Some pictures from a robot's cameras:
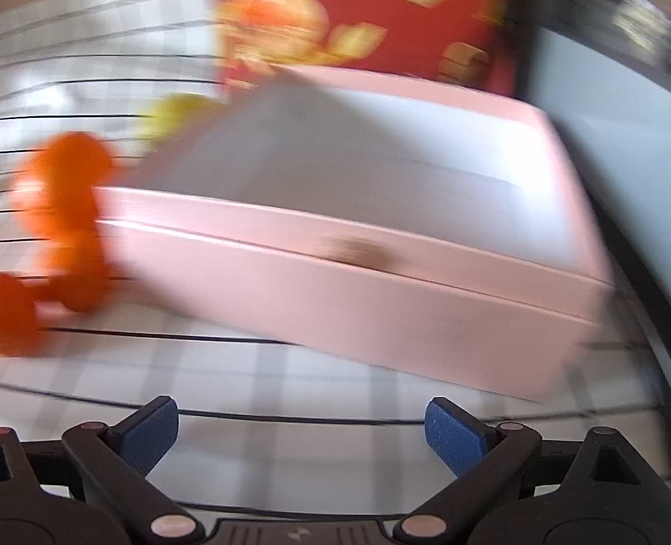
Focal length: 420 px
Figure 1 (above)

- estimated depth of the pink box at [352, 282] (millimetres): 149
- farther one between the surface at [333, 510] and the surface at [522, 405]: surface at [522, 405]
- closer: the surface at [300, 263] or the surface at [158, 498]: surface at [158, 498]
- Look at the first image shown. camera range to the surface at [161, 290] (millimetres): 182
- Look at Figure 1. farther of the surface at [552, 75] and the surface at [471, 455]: surface at [552, 75]
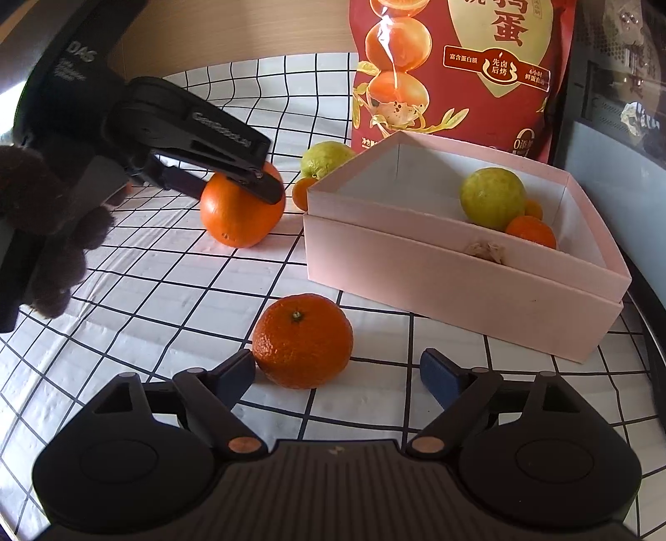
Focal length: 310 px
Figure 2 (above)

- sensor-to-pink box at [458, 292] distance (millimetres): 162
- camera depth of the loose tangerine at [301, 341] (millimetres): 129
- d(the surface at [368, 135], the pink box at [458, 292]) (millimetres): 272
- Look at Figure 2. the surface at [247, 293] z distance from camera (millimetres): 206
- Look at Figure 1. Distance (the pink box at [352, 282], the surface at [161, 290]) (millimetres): 91
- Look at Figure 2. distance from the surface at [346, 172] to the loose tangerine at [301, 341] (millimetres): 133
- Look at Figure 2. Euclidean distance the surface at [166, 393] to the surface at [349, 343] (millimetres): 83
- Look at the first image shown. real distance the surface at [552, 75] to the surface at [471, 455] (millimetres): 301
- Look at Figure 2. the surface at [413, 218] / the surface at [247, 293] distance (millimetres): 120
